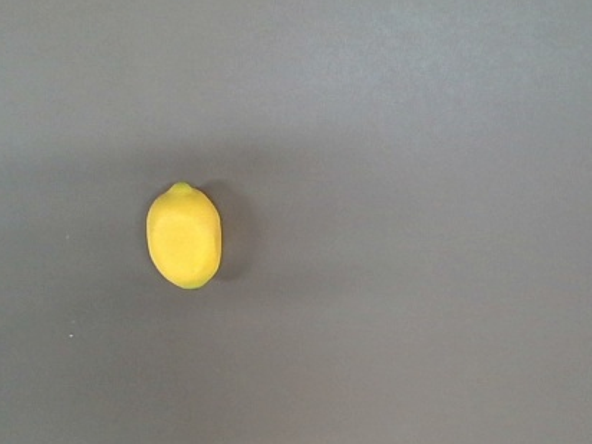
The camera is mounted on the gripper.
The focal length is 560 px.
Question: will need to grip the lemon, how wide is it
I need it in millimetres.
Answer: 59 millimetres

Question: distance from camera to the lemon in millimetres?
Answer: 454 millimetres

Question: Length of the lemon (longest side) in millimetres?
Answer: 89 millimetres

